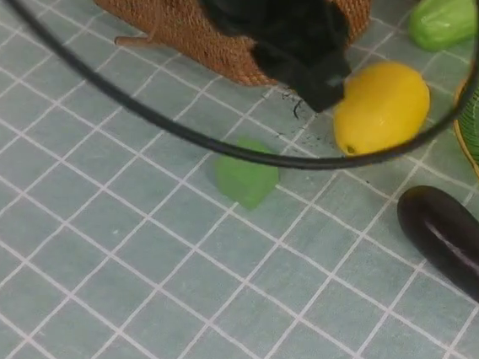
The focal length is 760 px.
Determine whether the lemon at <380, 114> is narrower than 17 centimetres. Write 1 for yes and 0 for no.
1

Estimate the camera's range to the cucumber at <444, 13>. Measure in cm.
~65.1 centimetres

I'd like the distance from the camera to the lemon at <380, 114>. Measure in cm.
~57.1 centimetres

